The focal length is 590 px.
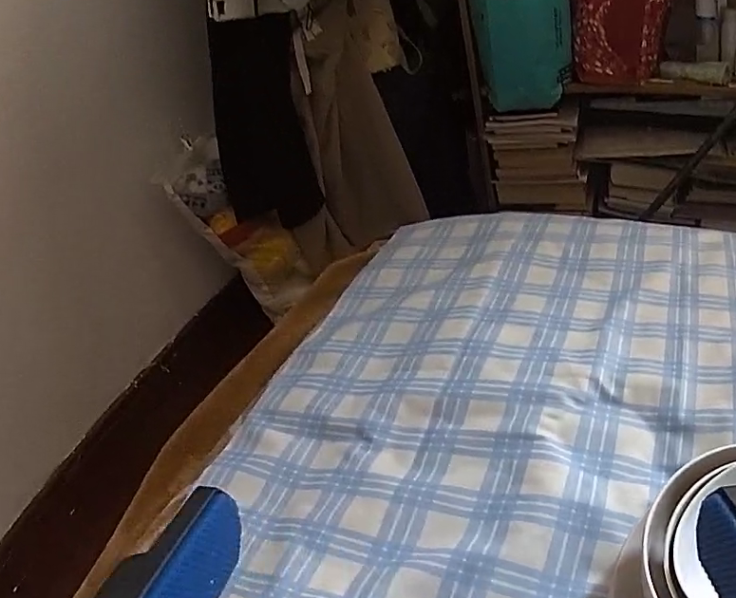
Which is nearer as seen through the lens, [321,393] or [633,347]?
[633,347]

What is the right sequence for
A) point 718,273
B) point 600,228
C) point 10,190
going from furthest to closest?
point 10,190 > point 600,228 > point 718,273

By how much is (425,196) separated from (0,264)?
89.3 centimetres

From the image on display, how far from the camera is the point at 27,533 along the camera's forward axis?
0.94m

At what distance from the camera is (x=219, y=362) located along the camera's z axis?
4.457ft

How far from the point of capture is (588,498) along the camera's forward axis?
0.34m

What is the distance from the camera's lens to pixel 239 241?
121.2 cm

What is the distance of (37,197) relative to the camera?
0.97m

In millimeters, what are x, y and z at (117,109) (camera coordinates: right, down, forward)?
(-525, -385, 1084)

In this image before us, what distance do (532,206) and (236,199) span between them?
0.62m

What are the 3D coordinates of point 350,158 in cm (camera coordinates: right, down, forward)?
(-4.0, -29.0, 118.9)

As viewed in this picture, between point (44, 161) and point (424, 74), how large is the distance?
0.81 meters

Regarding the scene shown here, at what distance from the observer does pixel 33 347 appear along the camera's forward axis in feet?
3.25

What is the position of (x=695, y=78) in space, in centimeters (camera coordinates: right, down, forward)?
(60.9, -43.8, 94.2)

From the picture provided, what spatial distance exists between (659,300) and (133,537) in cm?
56.3

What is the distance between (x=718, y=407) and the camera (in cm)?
36.3

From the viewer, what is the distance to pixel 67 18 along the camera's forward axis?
0.94m

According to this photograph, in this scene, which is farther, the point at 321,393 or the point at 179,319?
the point at 179,319

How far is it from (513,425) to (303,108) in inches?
33.94

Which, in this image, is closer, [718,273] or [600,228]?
[718,273]

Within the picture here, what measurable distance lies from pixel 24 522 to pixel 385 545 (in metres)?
0.94

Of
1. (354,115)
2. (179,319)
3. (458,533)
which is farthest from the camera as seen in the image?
(179,319)

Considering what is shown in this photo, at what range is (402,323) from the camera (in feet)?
1.83
